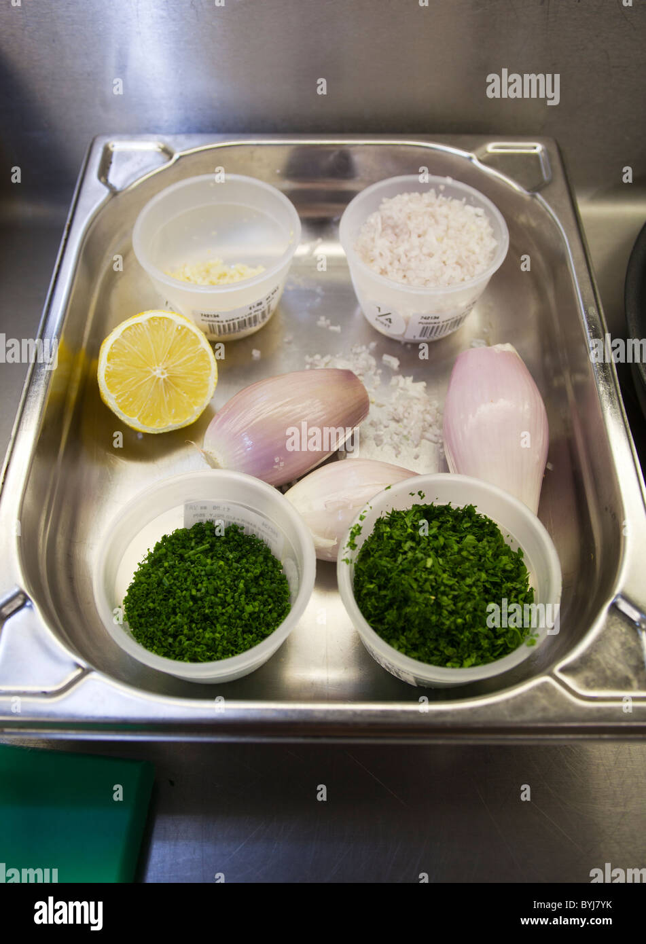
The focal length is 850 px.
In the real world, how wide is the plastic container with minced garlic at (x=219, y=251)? It measures about 9.5 cm.
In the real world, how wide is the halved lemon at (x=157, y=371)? It measures about 6.1 cm.
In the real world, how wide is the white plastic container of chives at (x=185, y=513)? It measures about 10.0 cm.
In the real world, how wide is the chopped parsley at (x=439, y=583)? It measures about 9.2 cm.
